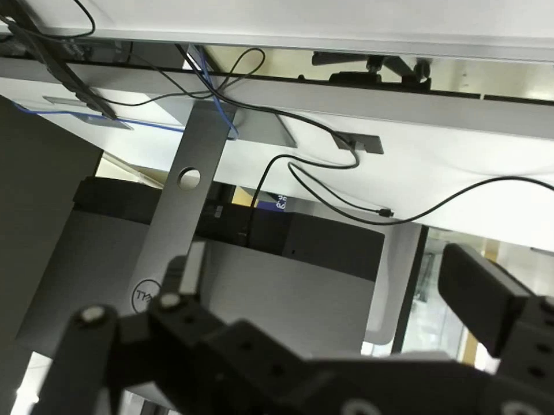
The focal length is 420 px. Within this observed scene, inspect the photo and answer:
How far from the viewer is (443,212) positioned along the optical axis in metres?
1.00

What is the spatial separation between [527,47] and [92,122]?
0.92m

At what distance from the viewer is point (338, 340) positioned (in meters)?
0.63

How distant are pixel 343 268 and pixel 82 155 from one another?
1.04 meters

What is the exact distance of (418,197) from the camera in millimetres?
924

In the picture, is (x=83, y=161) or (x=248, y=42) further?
(x=83, y=161)

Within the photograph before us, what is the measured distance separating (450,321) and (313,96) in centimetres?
455.0

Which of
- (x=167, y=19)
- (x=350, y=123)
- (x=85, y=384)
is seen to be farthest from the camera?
(x=350, y=123)

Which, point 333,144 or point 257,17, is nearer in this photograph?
point 257,17

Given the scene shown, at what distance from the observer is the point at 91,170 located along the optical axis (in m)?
1.41

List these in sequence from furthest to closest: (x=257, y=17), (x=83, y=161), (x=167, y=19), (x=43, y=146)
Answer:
(x=83, y=161), (x=43, y=146), (x=167, y=19), (x=257, y=17)

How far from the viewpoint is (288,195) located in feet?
4.11

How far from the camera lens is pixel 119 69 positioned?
0.70 metres

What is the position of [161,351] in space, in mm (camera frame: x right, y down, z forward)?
(-31, 38, 110)

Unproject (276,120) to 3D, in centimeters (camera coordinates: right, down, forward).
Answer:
(-0.1, -13.8, 66.9)

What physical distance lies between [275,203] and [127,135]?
2.014 feet

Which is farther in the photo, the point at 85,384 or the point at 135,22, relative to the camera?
the point at 135,22

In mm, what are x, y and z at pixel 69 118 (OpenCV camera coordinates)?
(-520, -224, 1026)

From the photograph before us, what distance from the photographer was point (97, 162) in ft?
4.68

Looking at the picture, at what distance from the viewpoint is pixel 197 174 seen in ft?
2.24

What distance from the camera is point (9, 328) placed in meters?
1.25

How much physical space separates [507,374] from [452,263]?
76mm

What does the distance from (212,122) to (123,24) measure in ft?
0.75
